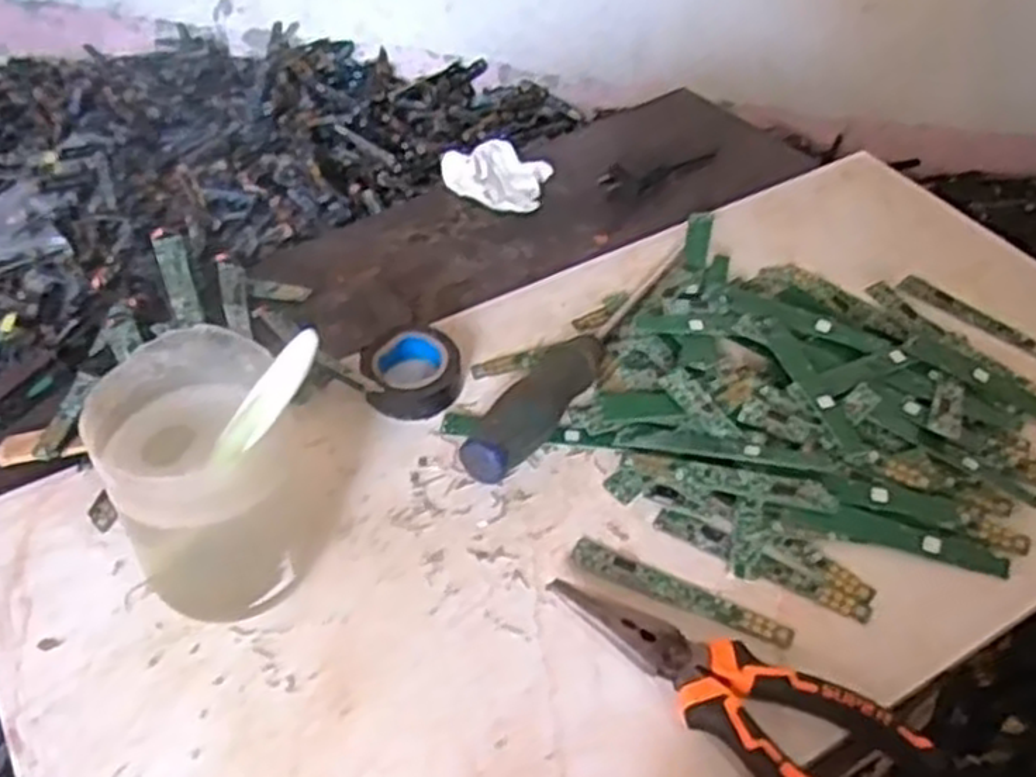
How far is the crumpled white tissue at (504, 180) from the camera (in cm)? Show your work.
Edges: (442, 155), (541, 195)
True span ≈ 7.2 cm
Apparent span = √((541 − 442)² + (195 − 155)²) = 107 px
Focal length ≈ 990 px
Depth = focal length × true span / apparent span = 990 × 7.2 / 107 = 66.6 cm
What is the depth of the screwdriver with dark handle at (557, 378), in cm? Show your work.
Edges: (683, 247), (468, 475)
True span ≈ 16.5 cm
Apparent span = √((683 − 468)² + (475 − 247)²) = 313 px
Depth = focal length × true span / apparent span = 990 × 16.5 / 313 = 52.2 cm
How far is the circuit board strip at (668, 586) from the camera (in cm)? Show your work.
Edges: (572, 549), (791, 644)
True span ≈ 10.6 cm
Apparent span = √((791 − 572)² + (644 − 549)²) = 239 px
Depth = focal length × true span / apparent span = 990 × 10.6 / 239 = 43.9 cm
